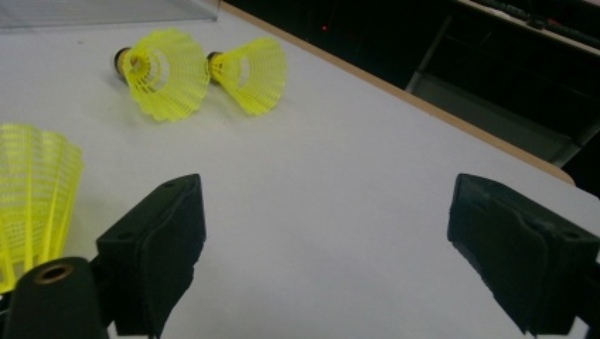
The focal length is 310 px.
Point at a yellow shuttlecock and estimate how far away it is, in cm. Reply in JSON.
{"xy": [163, 95], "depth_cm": 24.5}
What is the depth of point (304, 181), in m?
0.22
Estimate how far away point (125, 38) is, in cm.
31.8
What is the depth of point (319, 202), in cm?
21.2
